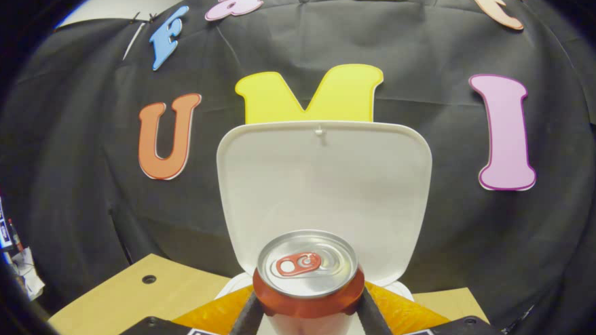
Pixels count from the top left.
The depth of point x=206, y=57 is 545 millimeters.
In this image, the depth of point x=368, y=29 is roughly 409 millimeters.
The camera is separated from point x=151, y=92 by 621 millimeters.
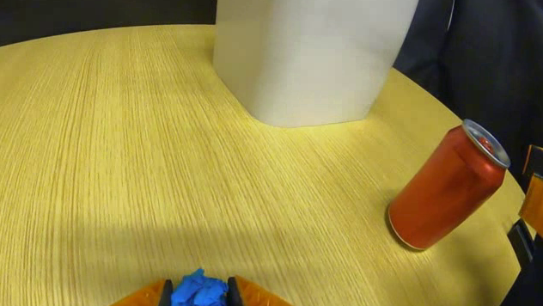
The depth of point x=27, y=223 is 124 millimeters.
In this image, the depth of point x=426, y=140 is roughly 361 millimeters.
The camera is separated from point x=142, y=153 by 207 millimeters.
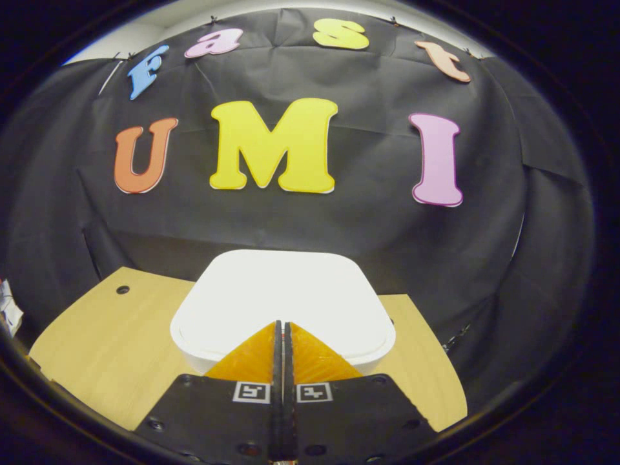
The depth of point x=180, y=217 is 547 millimeters.
In this image, the depth of point x=250, y=241 is roughly 571 millimeters.
The camera is separated from point x=165, y=259 by 593 millimeters.
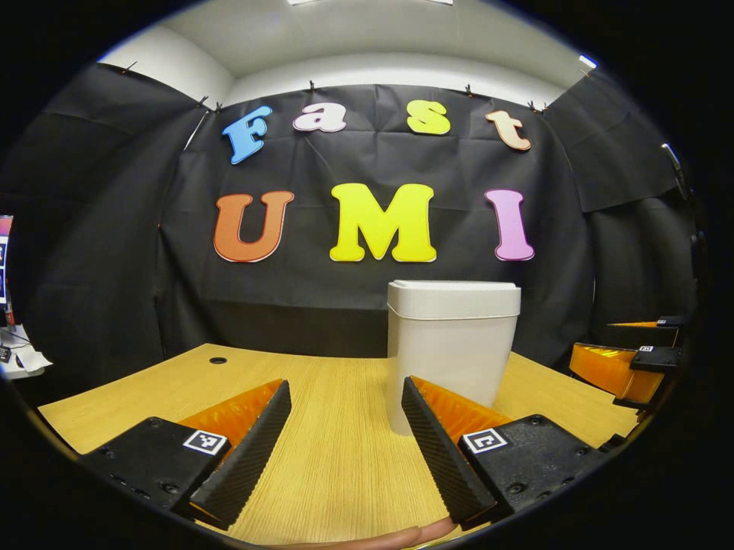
The depth of point x=174, y=397 is 308 millimeters.
In this image, the depth of point x=267, y=182 is roughly 750 millimeters.
The camera is separated from point x=152, y=192 by 594 millimeters.
